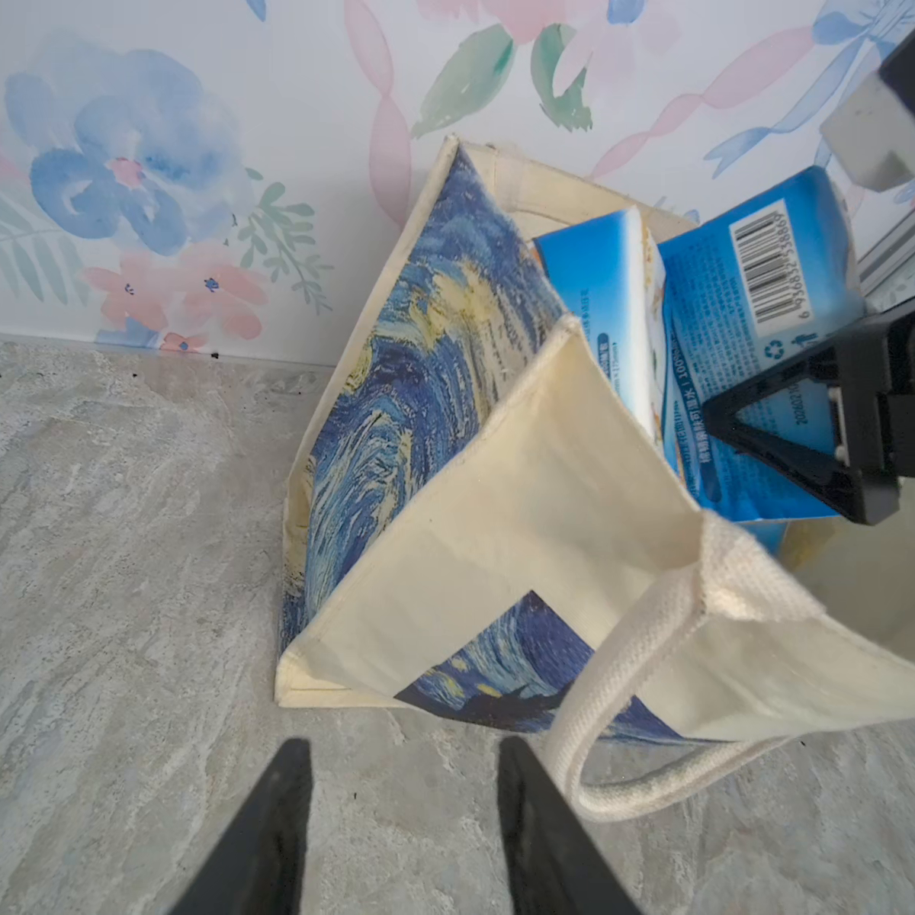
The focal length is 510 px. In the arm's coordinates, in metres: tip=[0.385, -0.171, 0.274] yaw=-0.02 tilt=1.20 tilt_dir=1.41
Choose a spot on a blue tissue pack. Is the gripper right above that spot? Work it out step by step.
Blue tissue pack: at (748, 261)
Spot straight below the gripper: (251, 873)
Error right in the image ≈ 0.144 m
Error up in the image ≈ 0.184 m
Image right, in the arm's axes = (cos(yaw), sin(yaw)) = (cos(-0.02), sin(-0.02)) = (1.000, -0.020)
Image up, in the arm's axes = (-sin(yaw), cos(yaw)) = (0.020, 1.000)
Move = error right × image right + error up × image up = 0.144 × (1.000, -0.020) + 0.184 × (0.020, 1.000) = (0.148, 0.181) m
Goal = tip + move = (0.385, -0.171) + (0.148, 0.181) = (0.533, 0.010) m
Distance to move = √(0.148² + 0.181²) = 0.234 m
Lined up (within 0.02 m)? 0.234 ≥ 0.02, so no
